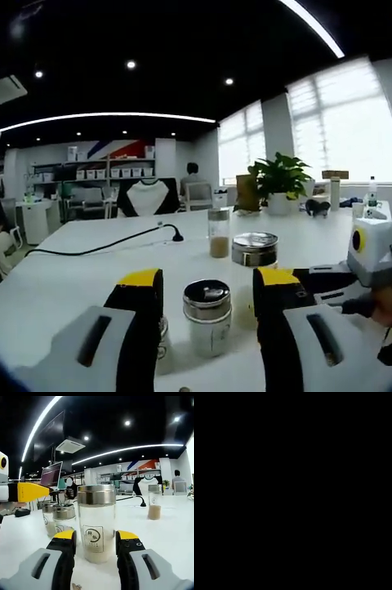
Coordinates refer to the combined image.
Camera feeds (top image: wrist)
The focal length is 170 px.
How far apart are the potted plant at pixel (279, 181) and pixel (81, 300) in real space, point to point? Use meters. About 0.989 meters apart.
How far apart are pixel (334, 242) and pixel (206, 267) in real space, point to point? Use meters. About 0.392 meters apart.
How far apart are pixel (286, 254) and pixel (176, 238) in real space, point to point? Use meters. About 0.342 meters apart.
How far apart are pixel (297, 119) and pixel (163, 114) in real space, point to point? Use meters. About 2.731 meters apart.
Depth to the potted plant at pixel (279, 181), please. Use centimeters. It's about 88.4 centimeters away.
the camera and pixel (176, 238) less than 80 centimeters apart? yes
